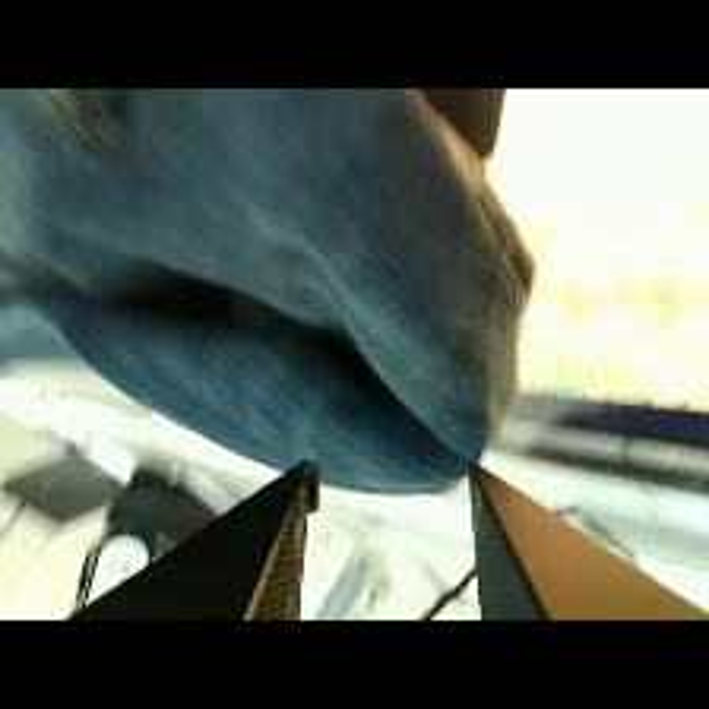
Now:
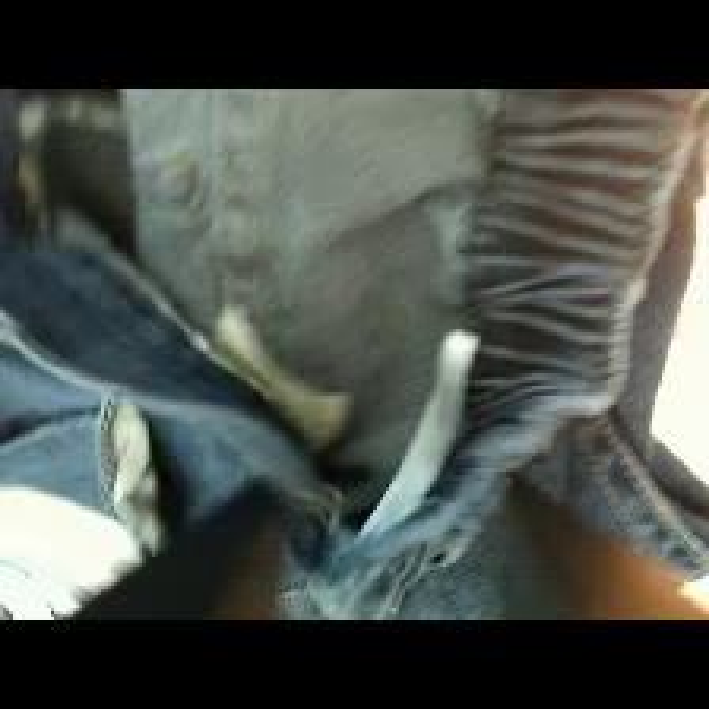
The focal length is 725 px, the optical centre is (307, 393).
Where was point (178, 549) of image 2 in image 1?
on the gripper
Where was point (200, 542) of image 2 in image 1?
on the gripper
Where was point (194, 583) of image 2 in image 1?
on the gripper
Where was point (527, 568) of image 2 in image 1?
on the gripper
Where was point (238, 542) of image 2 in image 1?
on the gripper
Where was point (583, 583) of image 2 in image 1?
on the gripper
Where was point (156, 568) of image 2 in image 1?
on the gripper
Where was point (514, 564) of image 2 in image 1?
on the gripper
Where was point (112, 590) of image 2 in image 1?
on the gripper
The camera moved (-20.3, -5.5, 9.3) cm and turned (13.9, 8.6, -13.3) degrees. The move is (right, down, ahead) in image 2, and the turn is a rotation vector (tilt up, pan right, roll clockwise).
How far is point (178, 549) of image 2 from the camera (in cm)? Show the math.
Same point in image 1: it moves with the camera, so can't triangulate
Estimated depth ≈ 12.1 cm
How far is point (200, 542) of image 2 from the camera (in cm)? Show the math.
Same point in image 1: it moves with the camera, so can't triangulate
Estimated depth ≈ 12.3 cm
